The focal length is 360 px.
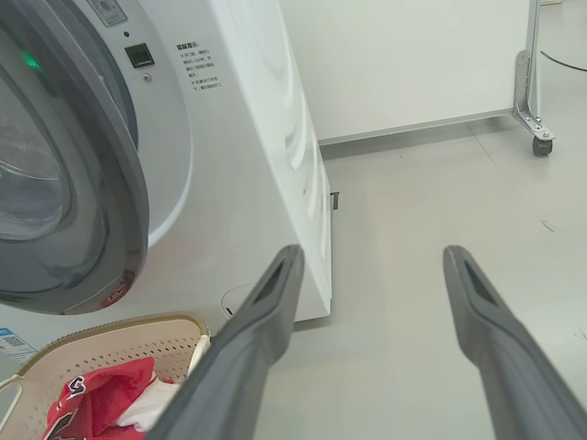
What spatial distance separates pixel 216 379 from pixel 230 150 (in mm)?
363

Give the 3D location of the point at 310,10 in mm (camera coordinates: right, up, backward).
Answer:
(38, 481, -828)

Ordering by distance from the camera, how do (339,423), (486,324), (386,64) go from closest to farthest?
(486,324) → (339,423) → (386,64)

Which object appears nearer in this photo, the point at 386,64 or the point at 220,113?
the point at 220,113

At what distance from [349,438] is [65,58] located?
0.484 m

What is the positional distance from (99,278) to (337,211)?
1.832 ft

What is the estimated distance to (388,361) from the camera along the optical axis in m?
0.520

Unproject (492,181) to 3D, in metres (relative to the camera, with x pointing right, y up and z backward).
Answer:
(0.476, 0.094, -0.799)

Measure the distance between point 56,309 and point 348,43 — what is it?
0.779 metres

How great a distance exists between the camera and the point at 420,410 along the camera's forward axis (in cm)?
44.9

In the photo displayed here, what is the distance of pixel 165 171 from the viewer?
451mm

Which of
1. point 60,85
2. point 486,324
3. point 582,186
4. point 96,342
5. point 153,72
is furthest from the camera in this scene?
point 582,186

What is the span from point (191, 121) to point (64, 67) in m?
0.144

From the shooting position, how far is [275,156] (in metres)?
0.436

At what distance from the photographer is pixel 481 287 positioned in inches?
3.30

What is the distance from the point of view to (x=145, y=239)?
35.1 centimetres

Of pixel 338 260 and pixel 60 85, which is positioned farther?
pixel 338 260

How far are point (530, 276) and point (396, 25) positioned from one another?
0.640 metres

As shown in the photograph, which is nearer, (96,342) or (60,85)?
(60,85)

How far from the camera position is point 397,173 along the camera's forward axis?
0.938 m

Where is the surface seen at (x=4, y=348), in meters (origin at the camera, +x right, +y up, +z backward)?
(-0.478, -0.215, -0.668)

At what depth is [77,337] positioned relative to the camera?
559mm

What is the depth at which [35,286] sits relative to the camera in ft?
1.537
